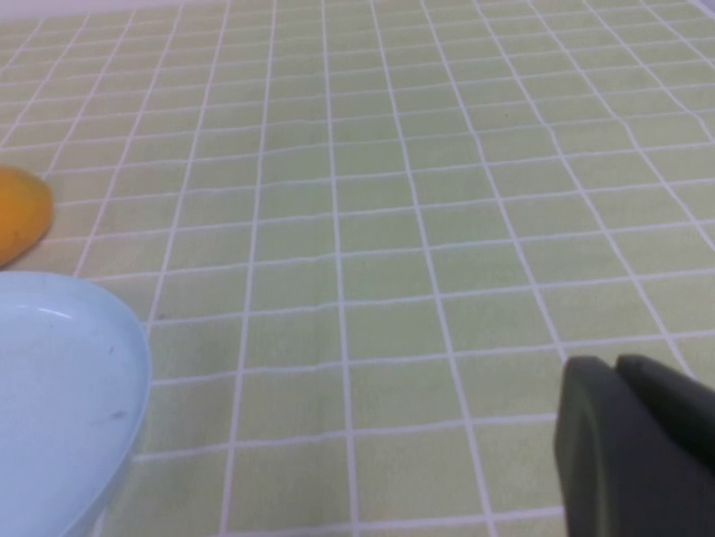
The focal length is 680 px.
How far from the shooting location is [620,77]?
1.754 feet

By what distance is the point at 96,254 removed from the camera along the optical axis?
397mm

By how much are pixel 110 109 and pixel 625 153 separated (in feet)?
1.27

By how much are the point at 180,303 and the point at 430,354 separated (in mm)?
136

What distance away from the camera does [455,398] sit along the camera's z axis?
304 mm

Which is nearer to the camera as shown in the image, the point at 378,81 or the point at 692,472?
the point at 692,472

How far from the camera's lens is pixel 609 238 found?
1.262ft

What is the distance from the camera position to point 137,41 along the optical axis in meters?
0.65

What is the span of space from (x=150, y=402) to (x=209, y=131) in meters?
0.26

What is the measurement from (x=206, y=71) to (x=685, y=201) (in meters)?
0.40

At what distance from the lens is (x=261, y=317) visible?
351 mm

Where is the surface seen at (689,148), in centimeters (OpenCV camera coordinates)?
(22.1, -8.9, 45.3)

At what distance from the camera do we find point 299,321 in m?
0.35

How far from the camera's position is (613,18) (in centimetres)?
62.2

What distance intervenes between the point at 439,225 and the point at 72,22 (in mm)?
501

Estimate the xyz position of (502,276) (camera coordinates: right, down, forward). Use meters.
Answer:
(0.079, -0.003, 0.365)

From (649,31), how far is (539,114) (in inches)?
7.22

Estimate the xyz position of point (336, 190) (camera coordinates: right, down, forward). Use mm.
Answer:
(-12, -60, 437)

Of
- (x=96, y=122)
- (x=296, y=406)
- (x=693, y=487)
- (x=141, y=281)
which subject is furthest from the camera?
(x=96, y=122)

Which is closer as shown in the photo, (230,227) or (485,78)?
(230,227)

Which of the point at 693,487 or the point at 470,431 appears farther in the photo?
the point at 470,431

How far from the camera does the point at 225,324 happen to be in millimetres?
347

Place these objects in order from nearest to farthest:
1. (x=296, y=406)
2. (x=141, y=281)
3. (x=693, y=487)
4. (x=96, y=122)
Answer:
(x=693, y=487), (x=296, y=406), (x=141, y=281), (x=96, y=122)
